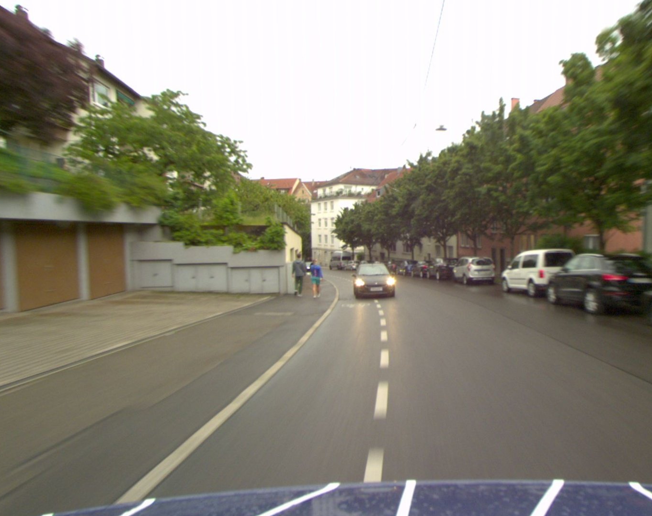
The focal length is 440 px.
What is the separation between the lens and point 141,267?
1898 cm

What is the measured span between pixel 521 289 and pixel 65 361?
14.6 m

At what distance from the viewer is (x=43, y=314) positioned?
13.8m

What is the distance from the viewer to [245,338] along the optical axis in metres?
9.61

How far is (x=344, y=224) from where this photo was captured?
6401 cm

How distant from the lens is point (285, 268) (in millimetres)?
19759

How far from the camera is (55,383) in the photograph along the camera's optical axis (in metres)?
6.63

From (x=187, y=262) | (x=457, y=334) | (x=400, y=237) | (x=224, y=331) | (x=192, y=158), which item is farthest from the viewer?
(x=400, y=237)

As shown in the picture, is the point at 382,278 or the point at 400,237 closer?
the point at 382,278

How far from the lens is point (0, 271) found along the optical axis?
12.8 m

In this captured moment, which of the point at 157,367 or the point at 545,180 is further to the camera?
the point at 545,180

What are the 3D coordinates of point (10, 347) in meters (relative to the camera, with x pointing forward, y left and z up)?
(9.12, 5.43, -1.61)

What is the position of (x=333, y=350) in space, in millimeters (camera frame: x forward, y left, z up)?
(8268, -250, -1721)

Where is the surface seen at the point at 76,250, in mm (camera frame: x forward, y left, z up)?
(15731, 7557, 224)

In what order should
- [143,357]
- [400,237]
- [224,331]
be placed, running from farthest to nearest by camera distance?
[400,237] → [224,331] → [143,357]

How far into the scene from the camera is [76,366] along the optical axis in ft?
24.8

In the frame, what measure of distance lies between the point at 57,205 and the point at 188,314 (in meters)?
4.47

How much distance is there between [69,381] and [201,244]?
13251 mm

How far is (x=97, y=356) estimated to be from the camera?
26.9 ft

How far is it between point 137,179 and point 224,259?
13.9 ft

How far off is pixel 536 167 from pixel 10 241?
15988mm

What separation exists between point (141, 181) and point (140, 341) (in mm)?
10184
